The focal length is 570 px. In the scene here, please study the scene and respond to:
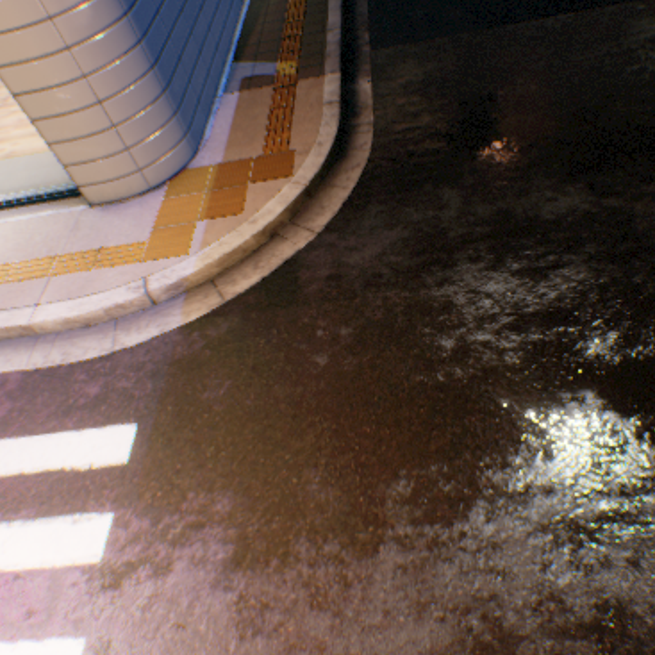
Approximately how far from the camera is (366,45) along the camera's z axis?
26.7 feet

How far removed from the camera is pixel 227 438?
4597 millimetres

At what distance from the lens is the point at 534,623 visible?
3307 mm

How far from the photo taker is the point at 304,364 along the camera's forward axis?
484cm

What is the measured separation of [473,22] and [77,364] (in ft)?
22.7

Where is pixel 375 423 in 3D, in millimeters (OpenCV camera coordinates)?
(379, 706, 4336)

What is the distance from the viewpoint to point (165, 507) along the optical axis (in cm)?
437

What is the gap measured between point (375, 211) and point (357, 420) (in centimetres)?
239

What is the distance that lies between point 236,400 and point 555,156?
13.2 ft

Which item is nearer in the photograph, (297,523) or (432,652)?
(432,652)

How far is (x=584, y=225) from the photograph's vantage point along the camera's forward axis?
16.4 ft

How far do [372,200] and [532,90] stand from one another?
8.43ft

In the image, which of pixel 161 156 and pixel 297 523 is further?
pixel 161 156

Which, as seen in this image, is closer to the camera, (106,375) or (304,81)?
(106,375)

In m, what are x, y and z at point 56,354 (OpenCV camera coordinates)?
(-2.51, 0.22, 5.63)

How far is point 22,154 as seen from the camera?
313 inches

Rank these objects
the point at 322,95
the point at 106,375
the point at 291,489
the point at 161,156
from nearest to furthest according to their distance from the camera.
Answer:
the point at 291,489 → the point at 106,375 → the point at 161,156 → the point at 322,95

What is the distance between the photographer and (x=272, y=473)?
4312mm

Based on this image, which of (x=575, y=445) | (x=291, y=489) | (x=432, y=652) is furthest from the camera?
(x=291, y=489)

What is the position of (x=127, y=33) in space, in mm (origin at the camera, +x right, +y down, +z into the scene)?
(-1949, -2920, 5614)

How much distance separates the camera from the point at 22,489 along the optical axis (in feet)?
15.7

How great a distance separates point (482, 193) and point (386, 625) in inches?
155

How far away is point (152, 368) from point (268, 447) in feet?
4.77
